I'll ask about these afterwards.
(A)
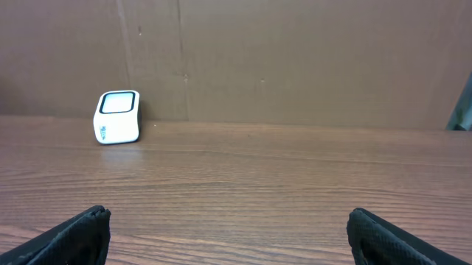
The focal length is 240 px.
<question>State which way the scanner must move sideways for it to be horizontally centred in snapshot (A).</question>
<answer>right</answer>
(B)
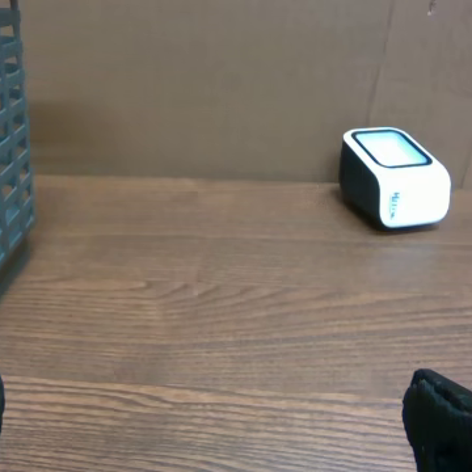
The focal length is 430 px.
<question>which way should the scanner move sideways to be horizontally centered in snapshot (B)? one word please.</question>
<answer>left</answer>
